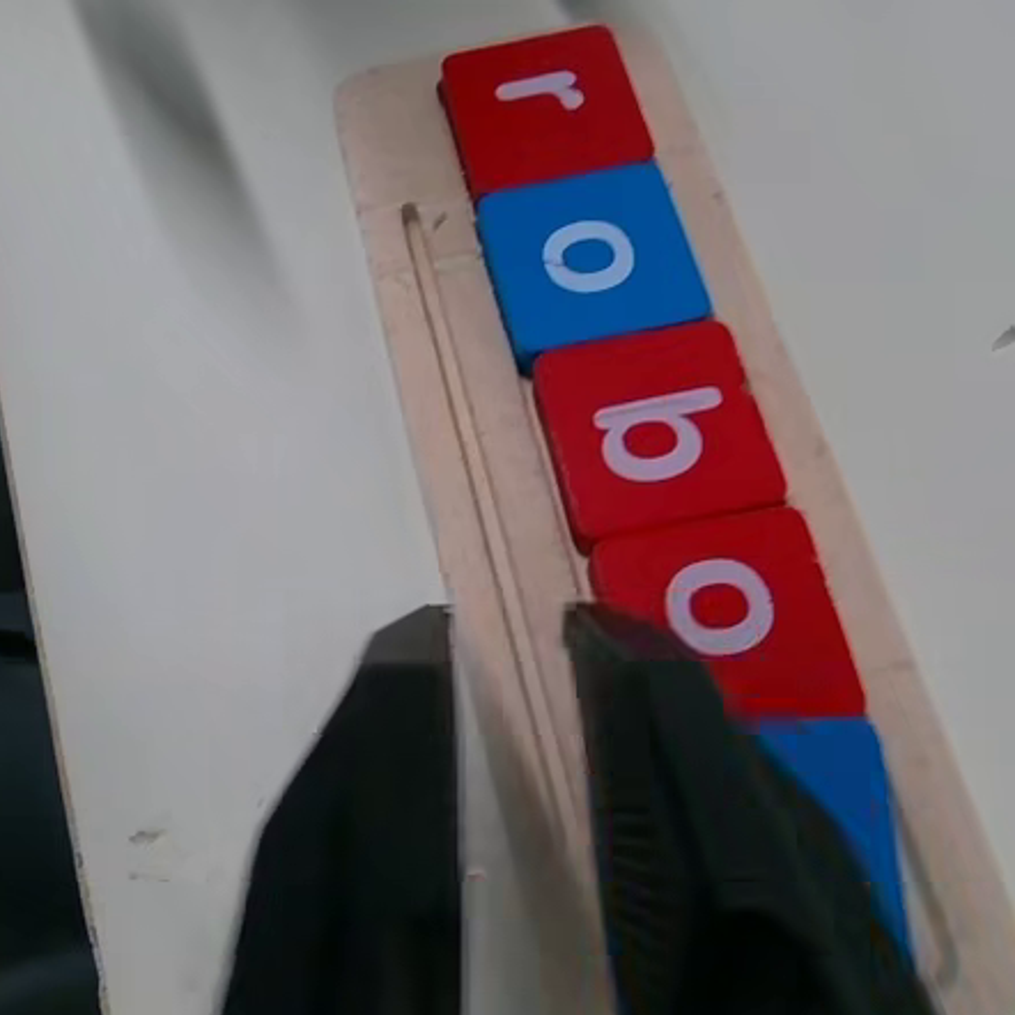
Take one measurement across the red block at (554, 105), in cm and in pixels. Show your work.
Actual span ≈ 3.0 cm
Endpoints: (454, 129), (633, 88)
Span in the image = √((633 − 454)² + (129 − 88)²) = 184 px
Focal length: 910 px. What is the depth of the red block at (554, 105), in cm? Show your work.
Distance = focal length × actual span / span in the image = 910 × 3.0 / 184 = 14.8 cm
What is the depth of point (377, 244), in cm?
15.1
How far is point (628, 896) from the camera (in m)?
0.077
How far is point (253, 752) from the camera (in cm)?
13.2
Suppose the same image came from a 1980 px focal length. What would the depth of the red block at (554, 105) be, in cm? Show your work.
Distance = focal length × actual span / span in the image = 1980 × 3.0 / 184 = 32.3 cm
